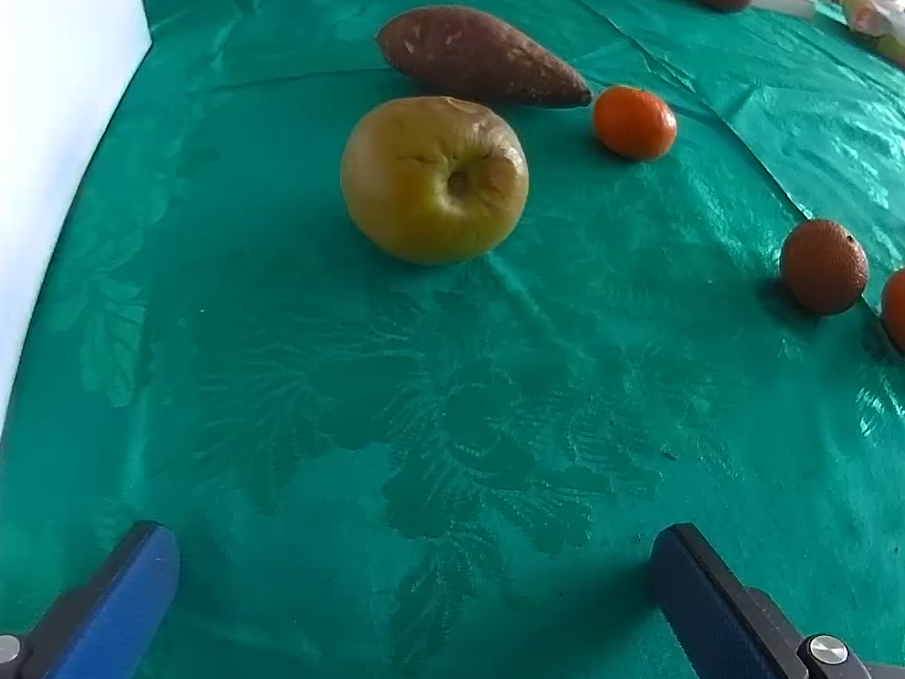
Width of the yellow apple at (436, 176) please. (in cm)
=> Approx. 4.8 cm.
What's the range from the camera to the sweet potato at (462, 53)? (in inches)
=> Approx. 7.9 in.
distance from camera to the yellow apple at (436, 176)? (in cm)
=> Approx. 13.2 cm.
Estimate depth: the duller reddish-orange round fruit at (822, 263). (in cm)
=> Approx. 14.0 cm.
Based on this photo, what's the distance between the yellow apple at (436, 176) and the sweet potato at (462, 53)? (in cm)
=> Approx. 10.5 cm.
